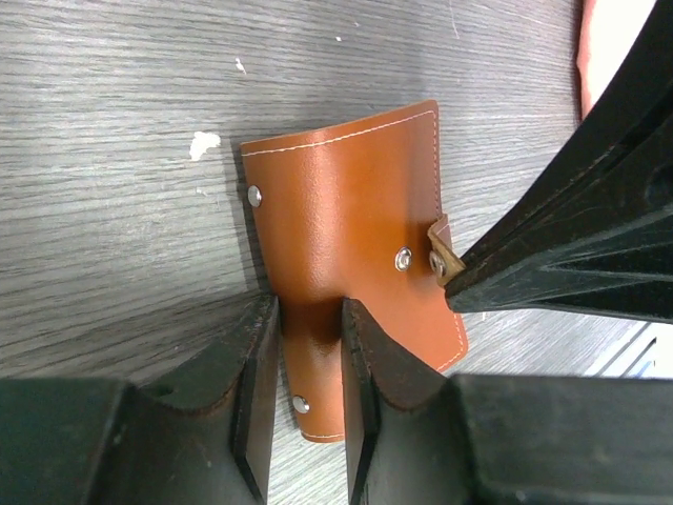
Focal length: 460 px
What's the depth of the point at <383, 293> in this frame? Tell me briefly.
It's roughly 158 mm from the lens.
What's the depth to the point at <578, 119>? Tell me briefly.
Looks like 326 mm.
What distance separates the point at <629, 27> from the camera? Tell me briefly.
About 310 mm from the camera.
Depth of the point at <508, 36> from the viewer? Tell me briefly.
It's roughly 246 mm from the lens.
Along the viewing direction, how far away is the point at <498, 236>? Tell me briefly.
The camera is 142 mm from the point at <498, 236>.
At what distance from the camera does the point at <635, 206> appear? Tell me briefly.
Looks like 105 mm.
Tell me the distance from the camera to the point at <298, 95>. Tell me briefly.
Estimated at 152 mm.
